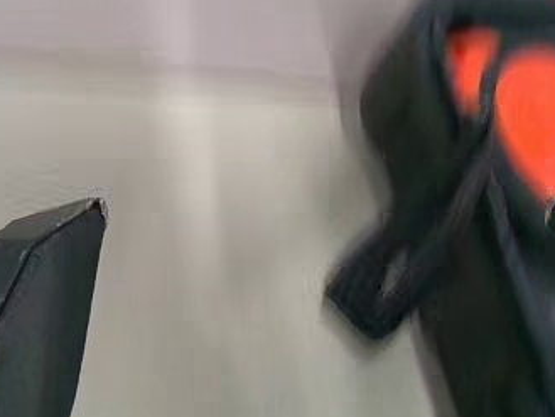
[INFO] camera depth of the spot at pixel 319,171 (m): 0.149
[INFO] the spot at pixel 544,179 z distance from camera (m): 0.135
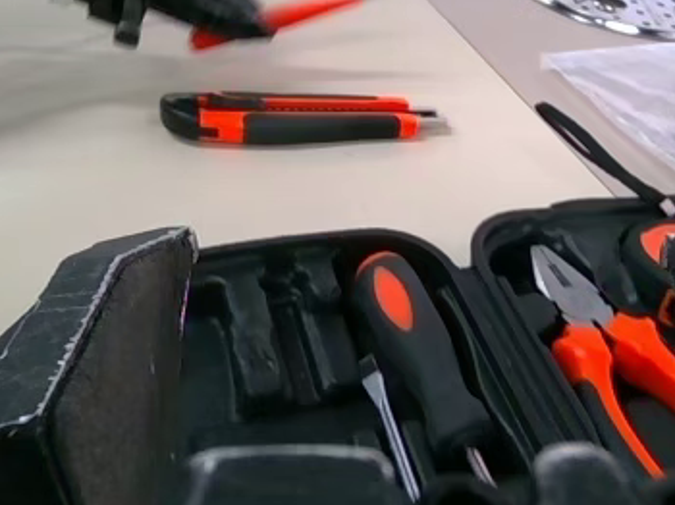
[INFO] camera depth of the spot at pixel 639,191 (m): 0.342
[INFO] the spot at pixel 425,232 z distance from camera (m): 0.365
